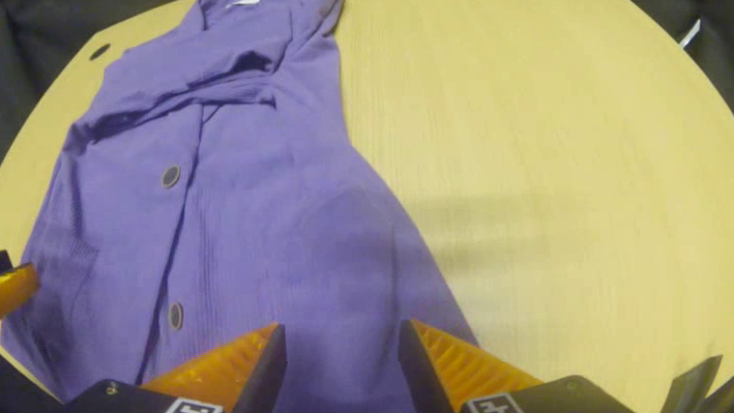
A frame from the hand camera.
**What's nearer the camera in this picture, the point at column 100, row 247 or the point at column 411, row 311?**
the point at column 411, row 311

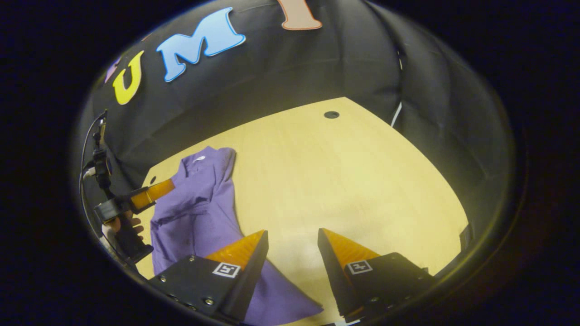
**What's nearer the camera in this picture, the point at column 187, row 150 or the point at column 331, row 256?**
the point at column 331, row 256

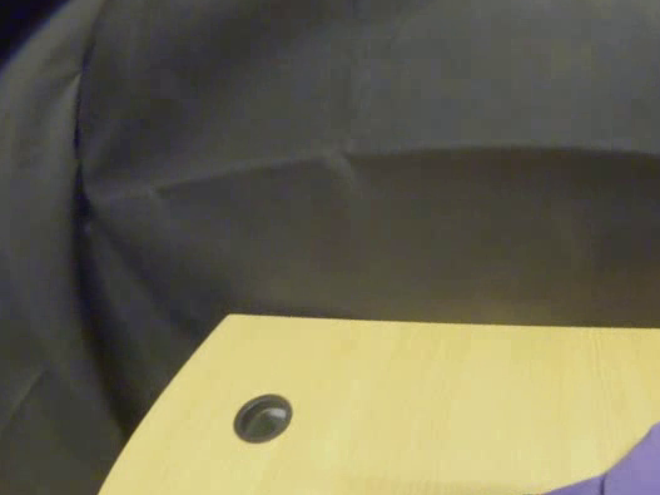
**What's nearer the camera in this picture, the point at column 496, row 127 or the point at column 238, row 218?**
the point at column 496, row 127

